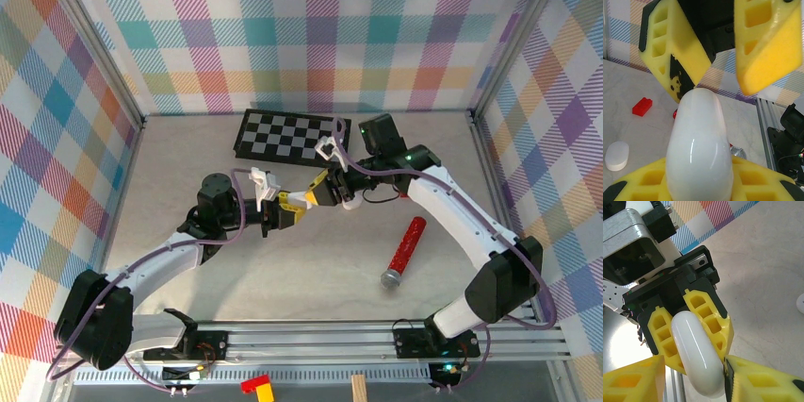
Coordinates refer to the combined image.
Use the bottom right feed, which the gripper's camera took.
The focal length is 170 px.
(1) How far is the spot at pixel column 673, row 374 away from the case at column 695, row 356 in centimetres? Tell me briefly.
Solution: Best guess: 37.1 centimeters.
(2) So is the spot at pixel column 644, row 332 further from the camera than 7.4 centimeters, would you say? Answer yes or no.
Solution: yes
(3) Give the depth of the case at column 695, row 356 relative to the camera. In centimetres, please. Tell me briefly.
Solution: 9.4 centimeters or so.
